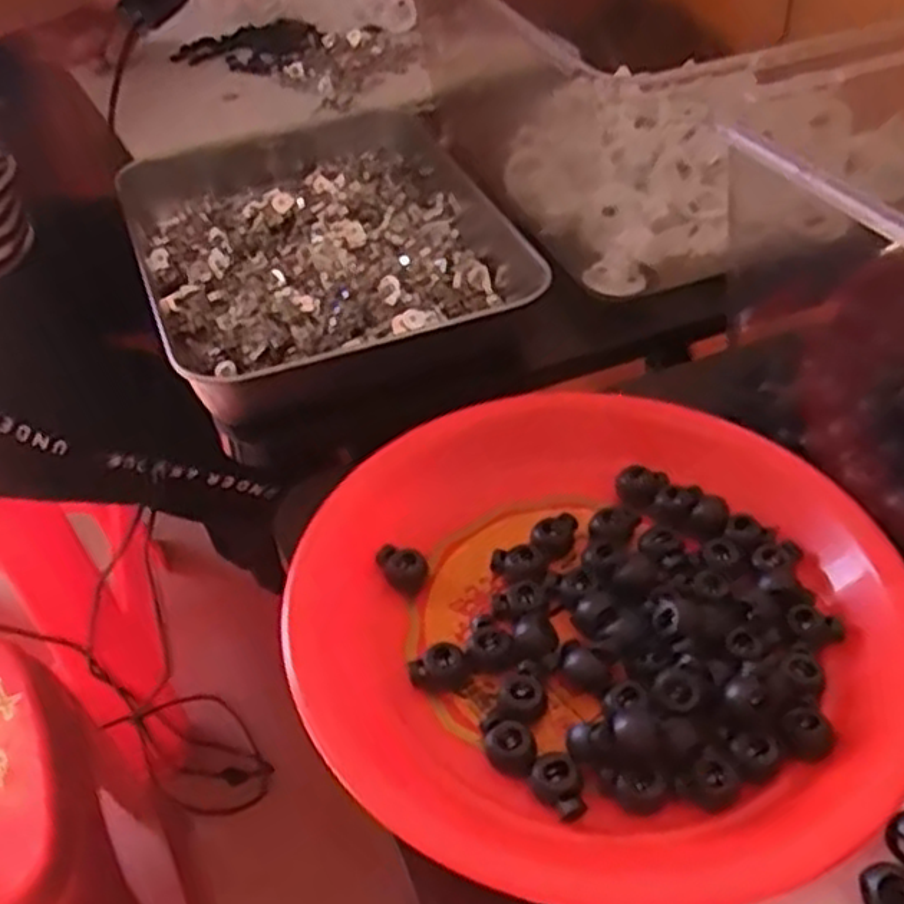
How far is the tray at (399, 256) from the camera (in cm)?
55.0
